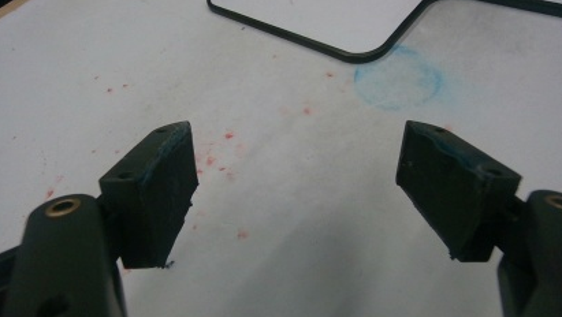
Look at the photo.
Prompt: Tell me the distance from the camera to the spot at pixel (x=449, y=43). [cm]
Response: 16.9

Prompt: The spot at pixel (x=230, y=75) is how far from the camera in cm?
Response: 19.4

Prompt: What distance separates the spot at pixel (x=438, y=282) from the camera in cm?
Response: 11.0

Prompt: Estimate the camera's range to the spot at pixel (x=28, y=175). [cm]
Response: 18.6

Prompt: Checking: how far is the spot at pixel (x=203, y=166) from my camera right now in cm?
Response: 16.1

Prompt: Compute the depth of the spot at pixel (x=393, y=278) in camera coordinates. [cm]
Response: 11.4

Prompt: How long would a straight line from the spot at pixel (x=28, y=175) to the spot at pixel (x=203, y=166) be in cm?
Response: 12.0

